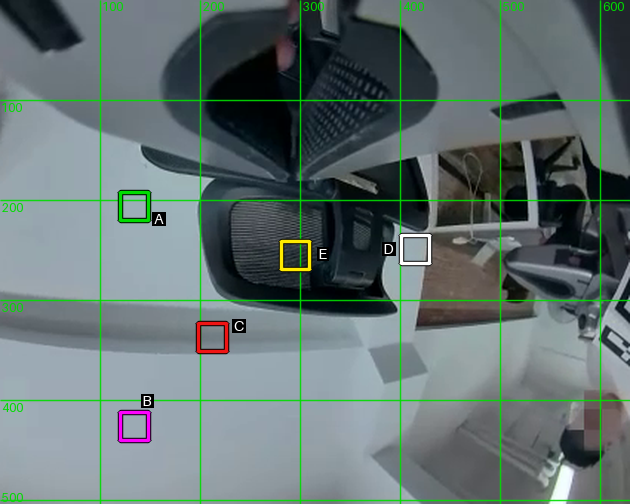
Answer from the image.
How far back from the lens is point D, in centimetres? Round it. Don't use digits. One hundred thirty-eight centimetres
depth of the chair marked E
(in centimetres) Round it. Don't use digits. Twenty-nine centimetres
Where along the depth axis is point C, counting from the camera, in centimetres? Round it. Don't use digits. Ninety-three centimetres
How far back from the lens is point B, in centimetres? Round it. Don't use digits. Fifty-nine centimetres
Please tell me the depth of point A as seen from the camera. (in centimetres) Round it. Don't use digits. Seventy-eight centimetres
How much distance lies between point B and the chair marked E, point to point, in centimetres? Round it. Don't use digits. One hundred eight centimetres
